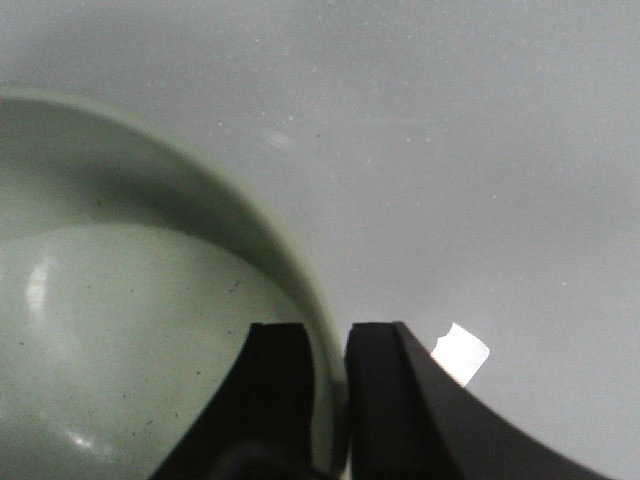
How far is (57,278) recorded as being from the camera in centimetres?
15.0

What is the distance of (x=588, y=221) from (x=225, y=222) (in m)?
0.109

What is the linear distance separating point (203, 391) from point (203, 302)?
27 millimetres

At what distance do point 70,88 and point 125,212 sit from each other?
48mm

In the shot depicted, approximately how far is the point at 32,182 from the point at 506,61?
5.47 inches

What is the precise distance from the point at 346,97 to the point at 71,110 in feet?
0.251

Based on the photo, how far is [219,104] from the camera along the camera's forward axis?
0.156 meters

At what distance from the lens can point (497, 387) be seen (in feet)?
0.526

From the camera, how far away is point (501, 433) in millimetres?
75

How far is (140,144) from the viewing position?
133 millimetres

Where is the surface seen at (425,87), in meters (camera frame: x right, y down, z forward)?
(0.033, -0.042, 0.149)

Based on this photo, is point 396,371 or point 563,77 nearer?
point 396,371

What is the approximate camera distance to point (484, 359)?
159 millimetres

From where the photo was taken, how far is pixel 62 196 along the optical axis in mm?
142

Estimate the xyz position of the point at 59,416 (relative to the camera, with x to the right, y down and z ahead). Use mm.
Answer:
(-77, 56, 148)

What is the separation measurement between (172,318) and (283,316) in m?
0.034

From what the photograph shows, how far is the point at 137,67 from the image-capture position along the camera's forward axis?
15.6 centimetres

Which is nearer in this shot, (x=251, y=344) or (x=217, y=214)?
(x=251, y=344)

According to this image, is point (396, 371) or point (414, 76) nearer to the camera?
point (396, 371)

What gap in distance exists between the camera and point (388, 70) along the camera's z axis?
149 millimetres

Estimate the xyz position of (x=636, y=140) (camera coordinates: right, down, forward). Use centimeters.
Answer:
(9.3, -2.5, 14.4)
